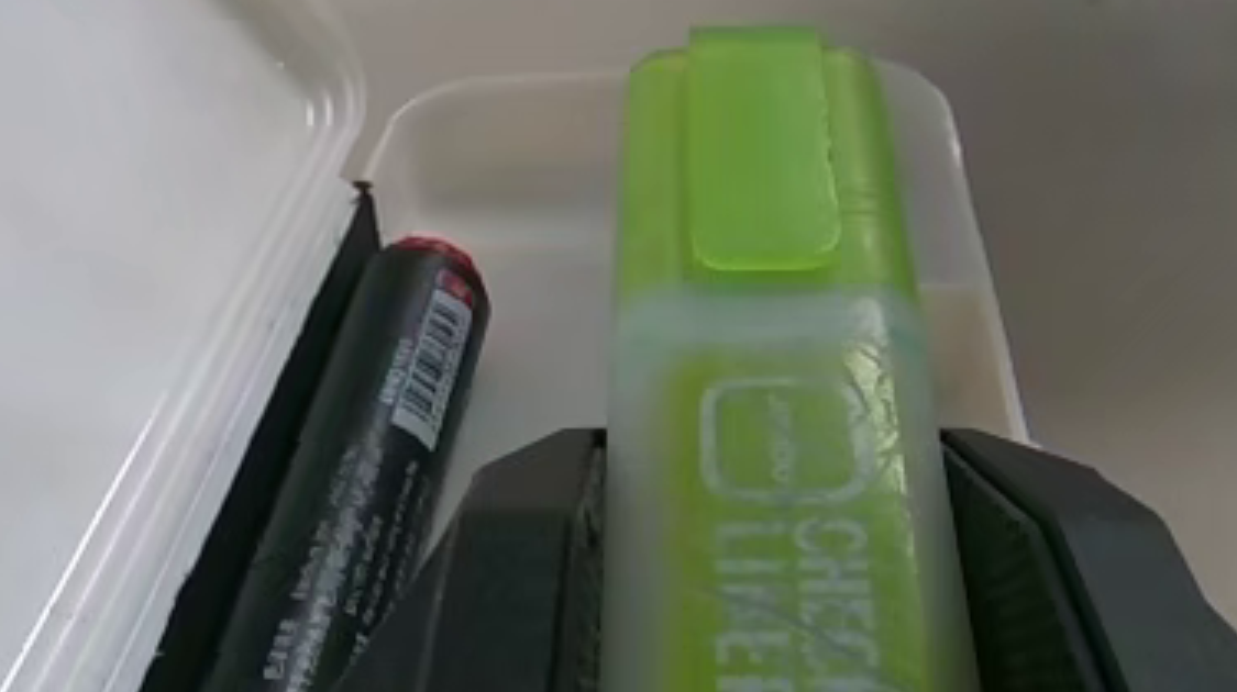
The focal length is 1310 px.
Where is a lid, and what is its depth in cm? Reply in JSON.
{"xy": [760, 149], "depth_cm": 11.1}
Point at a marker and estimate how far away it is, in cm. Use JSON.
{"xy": [341, 545], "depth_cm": 14.8}
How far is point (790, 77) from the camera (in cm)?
11.7
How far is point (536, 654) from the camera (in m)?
0.070
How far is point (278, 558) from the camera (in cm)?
14.5
